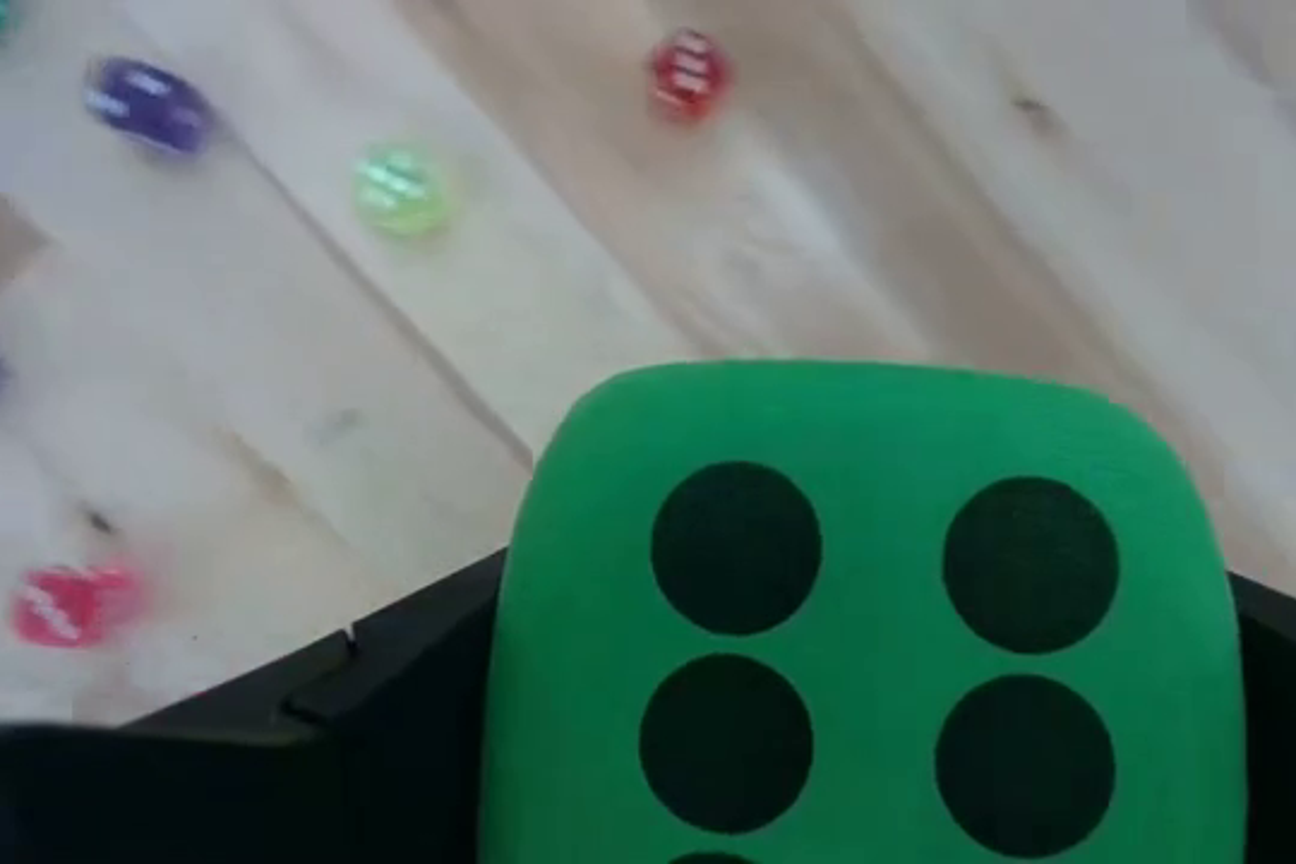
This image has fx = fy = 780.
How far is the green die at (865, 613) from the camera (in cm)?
7.7
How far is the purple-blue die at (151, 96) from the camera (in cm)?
15.2
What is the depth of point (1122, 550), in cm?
7.3
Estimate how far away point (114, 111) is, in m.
0.15
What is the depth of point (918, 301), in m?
0.19
